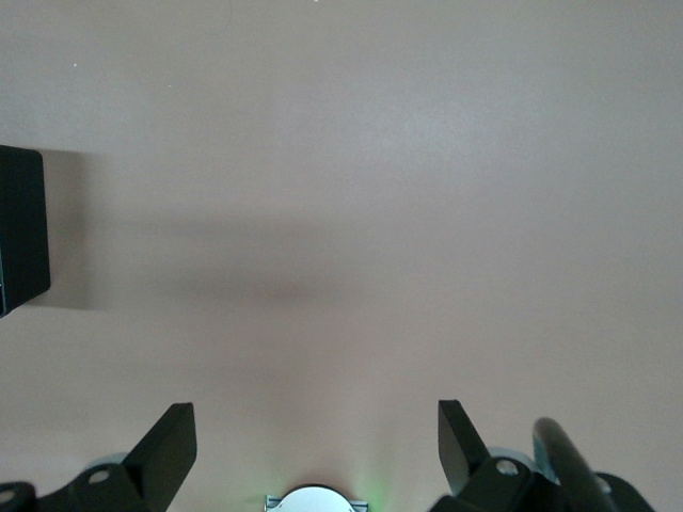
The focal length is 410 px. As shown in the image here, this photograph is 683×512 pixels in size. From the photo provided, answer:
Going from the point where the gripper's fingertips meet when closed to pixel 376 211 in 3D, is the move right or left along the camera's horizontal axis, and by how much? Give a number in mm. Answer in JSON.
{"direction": "right", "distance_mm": 60}

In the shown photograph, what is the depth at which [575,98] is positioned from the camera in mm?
592

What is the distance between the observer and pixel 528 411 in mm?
700

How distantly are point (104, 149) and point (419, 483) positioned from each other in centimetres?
77.0

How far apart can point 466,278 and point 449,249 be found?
5.7cm

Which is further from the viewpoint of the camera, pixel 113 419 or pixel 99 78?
pixel 113 419

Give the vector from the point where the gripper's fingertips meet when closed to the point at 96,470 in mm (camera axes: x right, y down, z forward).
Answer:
(-52, -6, -60)

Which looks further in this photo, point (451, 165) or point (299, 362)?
point (299, 362)

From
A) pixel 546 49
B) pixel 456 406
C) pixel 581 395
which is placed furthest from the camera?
pixel 581 395

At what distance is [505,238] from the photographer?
0.638m

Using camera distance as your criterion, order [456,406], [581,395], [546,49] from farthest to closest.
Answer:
1. [581,395]
2. [546,49]
3. [456,406]

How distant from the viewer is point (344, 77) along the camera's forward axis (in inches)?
23.38

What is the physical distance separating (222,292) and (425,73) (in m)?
0.457

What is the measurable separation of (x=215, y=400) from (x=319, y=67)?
567 millimetres

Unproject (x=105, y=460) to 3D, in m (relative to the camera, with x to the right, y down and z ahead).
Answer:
(-0.432, 0.366, 0.738)

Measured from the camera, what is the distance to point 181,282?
66.7cm

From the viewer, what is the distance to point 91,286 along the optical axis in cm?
67.3

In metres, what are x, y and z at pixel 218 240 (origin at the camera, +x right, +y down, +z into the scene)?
(-0.199, -0.027, 0.651)

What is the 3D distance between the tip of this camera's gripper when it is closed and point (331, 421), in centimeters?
59.6

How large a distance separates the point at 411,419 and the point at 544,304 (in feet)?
0.967

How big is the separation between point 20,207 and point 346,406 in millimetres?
580

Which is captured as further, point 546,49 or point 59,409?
point 59,409

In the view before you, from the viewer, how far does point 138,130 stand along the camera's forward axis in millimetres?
617

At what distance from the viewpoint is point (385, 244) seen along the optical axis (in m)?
0.645

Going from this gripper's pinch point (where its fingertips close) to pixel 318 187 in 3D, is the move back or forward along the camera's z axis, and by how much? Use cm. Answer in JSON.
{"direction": "forward", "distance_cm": 46.5}

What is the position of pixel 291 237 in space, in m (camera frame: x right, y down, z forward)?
(-0.082, -0.032, 0.647)

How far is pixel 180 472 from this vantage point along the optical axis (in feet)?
0.448
